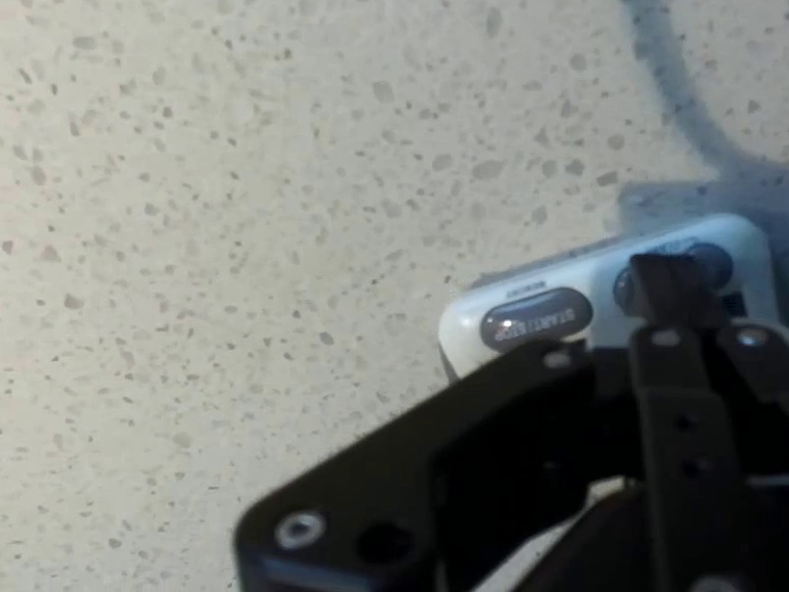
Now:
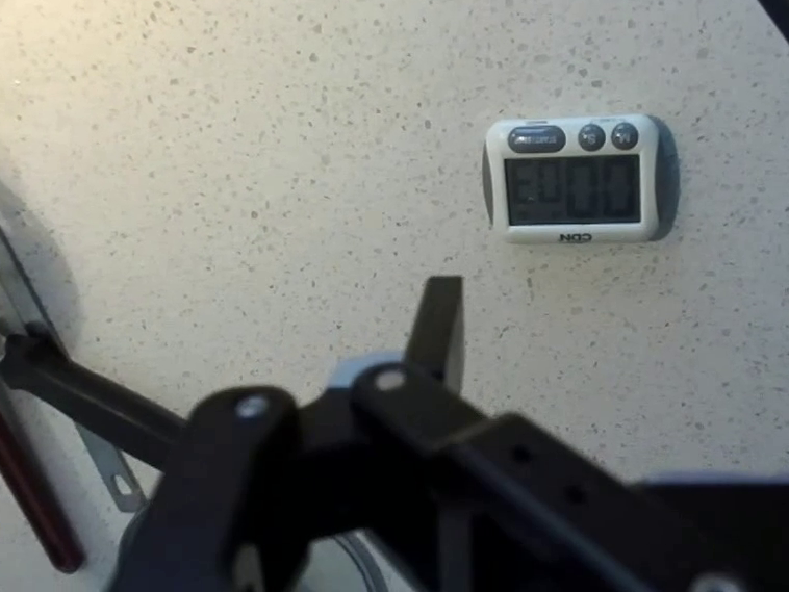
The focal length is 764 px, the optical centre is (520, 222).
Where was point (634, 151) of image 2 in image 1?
[730, 289]
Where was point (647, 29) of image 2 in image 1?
[679, 48]
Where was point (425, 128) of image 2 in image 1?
[325, 345]
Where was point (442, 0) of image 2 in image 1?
[253, 130]
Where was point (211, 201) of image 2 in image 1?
[38, 545]
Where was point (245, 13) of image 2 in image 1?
out of view
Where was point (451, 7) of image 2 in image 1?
[275, 137]
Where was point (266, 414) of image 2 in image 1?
on the gripper
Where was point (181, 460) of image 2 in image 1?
on the gripper
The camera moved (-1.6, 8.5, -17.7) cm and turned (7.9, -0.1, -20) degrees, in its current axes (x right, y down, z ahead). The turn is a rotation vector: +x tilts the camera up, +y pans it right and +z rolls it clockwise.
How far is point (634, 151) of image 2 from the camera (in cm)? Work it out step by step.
Same point in image 1: (730, 289)
Lens distortion: small
With the camera's turn undone = (730, 289) rotated by (-7.9, 0.1, 20) degrees = (682, 466)
Parallax in y = 466 - 151 = 315 px
Pixels from centre = 466 - 222 = 244 px
Depth = (focal length × move down - pixels from centre × move ahead) / parallax = (764 × 8.5 - 244 × (-17.7)) / 315 = (6494 - (-4318.8)) / 315 = 10812.8 / 315 = 34.3 cm
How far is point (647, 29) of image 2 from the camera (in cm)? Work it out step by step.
Same point in image 1: (679, 48)
Lens distortion: small
With the camera's turn undone = (679, 48) rotated by (-7.9, 0.1, 20) degrees = (709, 217)
Parallax in y = 217 - 29 = 188 px
Pixels from centre = 217 - 222 = -5 px
Depth = (focal length × move down - pixels from centre × move ahead) / parallax = (764 × 8.5 - (-5) × (-17.7)) / 188 = (6494 - 88.5) / 188 = 6405.5 / 188 = 34.1 cm
